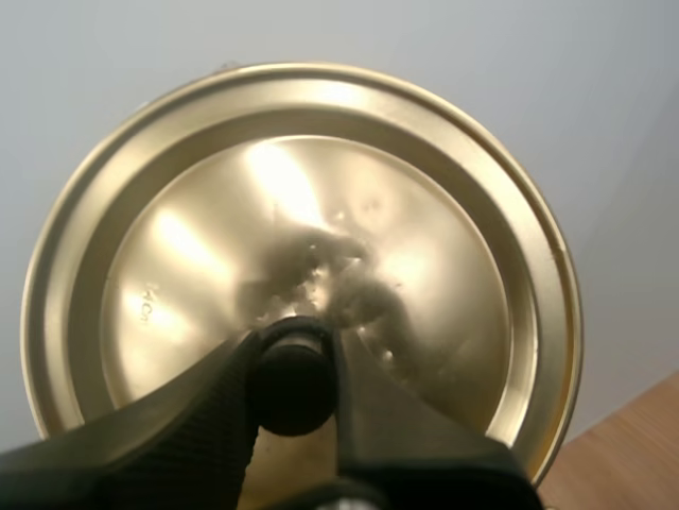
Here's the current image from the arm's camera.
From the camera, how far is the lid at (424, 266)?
13.4 cm
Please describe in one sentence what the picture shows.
A dark gripper is positioned over a round, gold-coloured metal object with a raised rim and a dented, shiny centre, set against a pale grey background.
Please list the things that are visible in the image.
Round gold-coloured metal object, dark gripper, pale grey surface, wood-like surface
